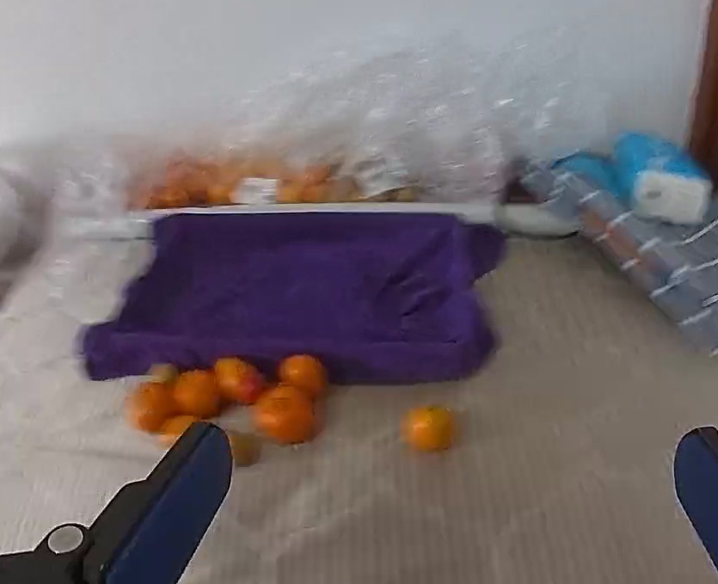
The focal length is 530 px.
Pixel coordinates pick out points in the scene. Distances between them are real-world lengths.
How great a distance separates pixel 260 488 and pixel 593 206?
0.41 meters

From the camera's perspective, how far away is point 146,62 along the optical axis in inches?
25.79

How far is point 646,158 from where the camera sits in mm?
531

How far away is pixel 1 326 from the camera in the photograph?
528 millimetres

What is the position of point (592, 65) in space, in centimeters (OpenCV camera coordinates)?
(30.9, -31.2, 62.7)

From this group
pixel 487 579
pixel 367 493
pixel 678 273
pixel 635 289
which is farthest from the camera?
pixel 635 289

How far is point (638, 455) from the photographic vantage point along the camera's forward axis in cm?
34.2

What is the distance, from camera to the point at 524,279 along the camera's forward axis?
51.9 cm

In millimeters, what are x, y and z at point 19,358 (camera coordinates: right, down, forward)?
(-371, 72, 485)

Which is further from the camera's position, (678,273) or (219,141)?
(219,141)

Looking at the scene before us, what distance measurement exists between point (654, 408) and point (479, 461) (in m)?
0.15

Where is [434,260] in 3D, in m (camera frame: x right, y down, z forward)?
(0.076, -0.032, 0.533)

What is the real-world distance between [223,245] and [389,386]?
10.64 inches

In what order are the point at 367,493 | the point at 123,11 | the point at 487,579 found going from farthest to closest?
the point at 123,11 > the point at 367,493 > the point at 487,579

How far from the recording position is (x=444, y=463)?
0.36 meters

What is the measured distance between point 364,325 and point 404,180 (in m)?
0.24

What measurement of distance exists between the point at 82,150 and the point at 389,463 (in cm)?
68.0

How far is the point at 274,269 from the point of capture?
55.3cm

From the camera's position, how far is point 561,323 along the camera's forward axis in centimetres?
46.5

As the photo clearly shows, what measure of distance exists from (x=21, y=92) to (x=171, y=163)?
12.26 inches

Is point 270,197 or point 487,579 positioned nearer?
point 487,579

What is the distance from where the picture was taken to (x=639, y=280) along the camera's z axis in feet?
1.54

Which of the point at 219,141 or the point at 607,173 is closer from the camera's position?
the point at 607,173
